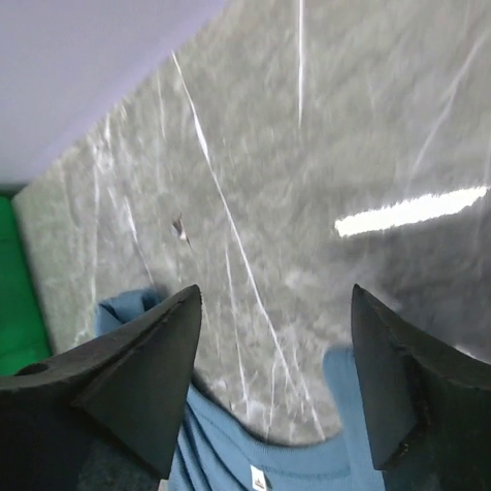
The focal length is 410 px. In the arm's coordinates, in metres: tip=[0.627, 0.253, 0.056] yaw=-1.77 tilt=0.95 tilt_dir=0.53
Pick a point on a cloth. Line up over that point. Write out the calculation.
Cloth: at (217, 453)
Spot straight below the gripper: (328, 277)
Error right in the image ≈ -0.088 m
Error up in the image ≈ -0.138 m
Image right, in the arm's axes = (cos(yaw), sin(yaw)) = (cos(-1.77), sin(-1.77)) = (-0.198, -0.980)
Image up, in the arm's axes = (-sin(yaw), cos(yaw)) = (0.980, -0.198)
Move = error right * image right + error up * image up = -0.088 * (-0.198, -0.980) + (-0.138) * (0.980, -0.198) = (-0.118, 0.114) m
Goal = tip + move = (0.627, 0.253) + (-0.118, 0.114) = (0.509, 0.367) m
Distance to move = sqrt((-0.118)^2 + 0.114^2) = 0.164 m
Lined up before moving (within 0.02 m)? 0.164 >= 0.02, so no
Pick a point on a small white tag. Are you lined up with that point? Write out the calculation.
Small white tag: at (258, 480)
Spot straight below the gripper: (328, 277)
Error right in the image ≈ -0.047 m
Error up in the image ≈ -0.131 m
Image right, in the arm's axes = (cos(yaw), sin(yaw)) = (cos(-1.77), sin(-1.77)) = (-0.198, -0.980)
Image up, in the arm's axes = (-sin(yaw), cos(yaw)) = (0.980, -0.198)
Move = error right * image right + error up * image up = -0.047 * (-0.198, -0.980) + (-0.131) * (0.980, -0.198) = (-0.119, 0.072) m
Goal = tip + move = (0.627, 0.253) + (-0.119, 0.072) = (0.508, 0.325) m
Distance to move = sqrt((-0.119)^2 + 0.072^2) = 0.139 m
Lined up (within 0.02 m)? 0.139 >= 0.02, so no
